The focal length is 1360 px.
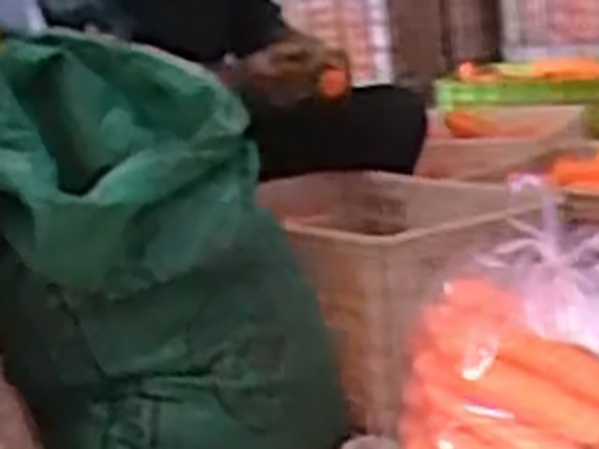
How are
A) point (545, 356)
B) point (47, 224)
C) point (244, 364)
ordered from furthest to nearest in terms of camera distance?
point (244, 364) → point (47, 224) → point (545, 356)

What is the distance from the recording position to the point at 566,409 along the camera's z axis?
1.203 metres

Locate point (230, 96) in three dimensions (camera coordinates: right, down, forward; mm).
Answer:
(-81, -150, 1598)

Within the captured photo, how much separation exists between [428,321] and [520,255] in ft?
0.359

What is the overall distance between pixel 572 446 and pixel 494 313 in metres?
0.140

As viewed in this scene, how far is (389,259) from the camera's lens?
66.42 inches

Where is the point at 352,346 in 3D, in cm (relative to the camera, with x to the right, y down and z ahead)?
(6.9, 16.0, 178.3)

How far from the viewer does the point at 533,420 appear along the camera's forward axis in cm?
120.0

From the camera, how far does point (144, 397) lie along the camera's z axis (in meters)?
1.490

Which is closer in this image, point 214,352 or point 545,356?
point 545,356

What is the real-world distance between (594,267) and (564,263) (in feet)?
0.087

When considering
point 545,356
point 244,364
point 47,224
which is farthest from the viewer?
point 244,364

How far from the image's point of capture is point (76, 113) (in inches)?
66.67

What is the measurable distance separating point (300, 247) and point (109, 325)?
0.371 metres

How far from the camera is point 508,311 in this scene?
1.263 m

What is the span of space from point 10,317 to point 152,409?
0.186m

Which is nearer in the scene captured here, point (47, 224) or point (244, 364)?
point (47, 224)

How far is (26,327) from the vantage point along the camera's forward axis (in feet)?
4.816

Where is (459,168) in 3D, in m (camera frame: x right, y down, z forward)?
(0.273, -0.096, 2.358)

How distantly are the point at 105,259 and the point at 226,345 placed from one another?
19.4 centimetres

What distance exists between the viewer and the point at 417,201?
2139 millimetres

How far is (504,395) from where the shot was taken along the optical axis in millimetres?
1206
